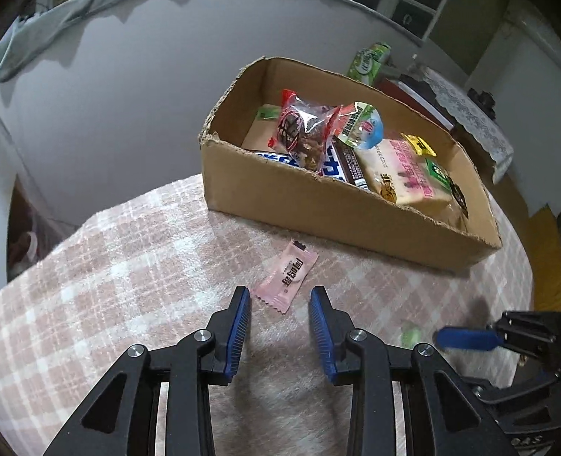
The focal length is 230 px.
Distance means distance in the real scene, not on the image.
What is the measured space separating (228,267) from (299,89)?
205 mm

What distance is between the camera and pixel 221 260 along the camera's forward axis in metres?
0.143

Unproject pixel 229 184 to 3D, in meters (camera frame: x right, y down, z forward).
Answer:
(-0.030, -0.026, 0.129)

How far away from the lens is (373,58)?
610 millimetres

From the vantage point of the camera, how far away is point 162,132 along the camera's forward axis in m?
0.516

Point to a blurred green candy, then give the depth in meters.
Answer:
(410, 336), 0.144 meters

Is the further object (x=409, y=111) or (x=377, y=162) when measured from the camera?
(x=409, y=111)

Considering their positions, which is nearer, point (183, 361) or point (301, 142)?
point (183, 361)

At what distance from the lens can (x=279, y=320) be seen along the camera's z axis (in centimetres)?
13.2

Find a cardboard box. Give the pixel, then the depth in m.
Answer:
(322,206), 0.131 m

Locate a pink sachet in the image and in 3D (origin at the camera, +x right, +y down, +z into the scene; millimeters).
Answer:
(288, 275), at (5, 31, 147)

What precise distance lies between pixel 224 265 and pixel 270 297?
3.6cm

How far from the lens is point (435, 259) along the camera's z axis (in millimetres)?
163

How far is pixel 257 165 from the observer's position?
0.111 meters

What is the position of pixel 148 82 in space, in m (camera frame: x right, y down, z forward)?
(-0.300, -0.334, 0.372)

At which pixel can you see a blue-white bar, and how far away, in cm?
[333,167], 16.0 cm

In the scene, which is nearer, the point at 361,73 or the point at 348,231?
the point at 348,231

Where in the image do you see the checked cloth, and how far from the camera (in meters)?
[137,247], 0.132 meters

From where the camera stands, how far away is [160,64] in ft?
1.166

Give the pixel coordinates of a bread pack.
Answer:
(407, 173)

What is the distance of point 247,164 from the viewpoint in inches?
4.40

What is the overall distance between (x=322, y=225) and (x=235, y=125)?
0.102 m

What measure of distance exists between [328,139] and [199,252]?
0.368ft
